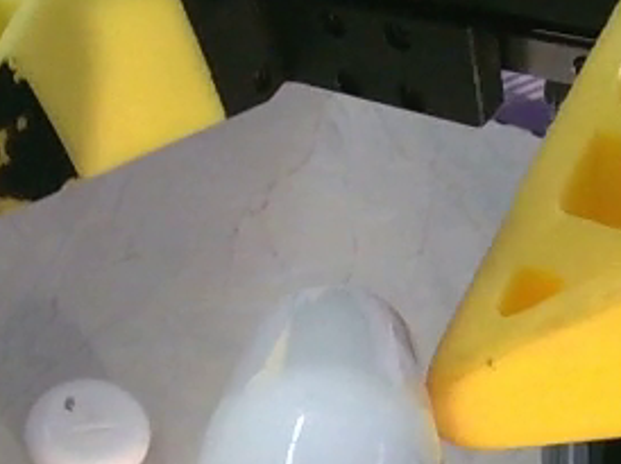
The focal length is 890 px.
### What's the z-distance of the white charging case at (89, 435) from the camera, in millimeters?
346 mm

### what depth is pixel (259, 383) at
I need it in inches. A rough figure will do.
3 in

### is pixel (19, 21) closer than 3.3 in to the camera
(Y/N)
N

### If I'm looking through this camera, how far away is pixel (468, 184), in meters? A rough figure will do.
0.59 m

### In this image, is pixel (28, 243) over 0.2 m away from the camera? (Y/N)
Y

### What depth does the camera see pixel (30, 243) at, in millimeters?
448 mm

